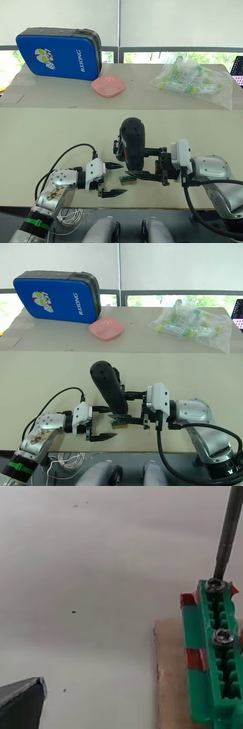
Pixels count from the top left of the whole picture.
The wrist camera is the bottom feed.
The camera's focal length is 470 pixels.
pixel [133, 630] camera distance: 13.1 cm
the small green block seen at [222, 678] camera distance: 9.9 cm
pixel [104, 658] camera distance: 12.2 cm
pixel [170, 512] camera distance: 18.5 cm
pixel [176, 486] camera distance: 20.2 cm
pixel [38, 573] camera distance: 15.5 cm
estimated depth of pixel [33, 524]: 18.1 cm
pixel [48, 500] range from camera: 19.5 cm
